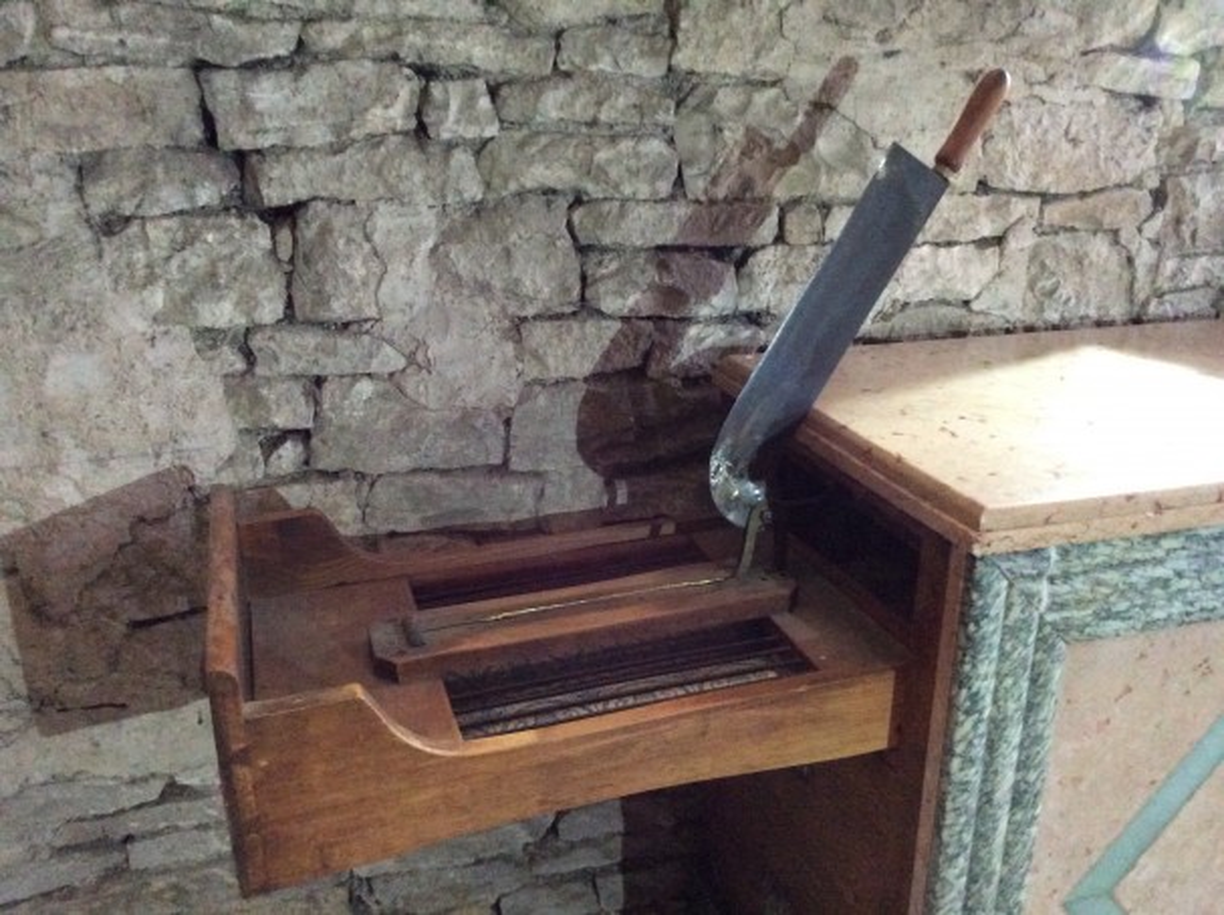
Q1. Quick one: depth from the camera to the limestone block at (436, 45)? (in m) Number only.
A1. 1.453

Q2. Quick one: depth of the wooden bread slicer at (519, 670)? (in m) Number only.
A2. 1.362

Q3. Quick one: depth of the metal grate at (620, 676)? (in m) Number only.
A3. 1.357

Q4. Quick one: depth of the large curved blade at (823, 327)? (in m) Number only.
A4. 1.368

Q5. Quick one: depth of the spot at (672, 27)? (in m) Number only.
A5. 1.512

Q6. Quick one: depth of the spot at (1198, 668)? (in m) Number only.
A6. 1.335

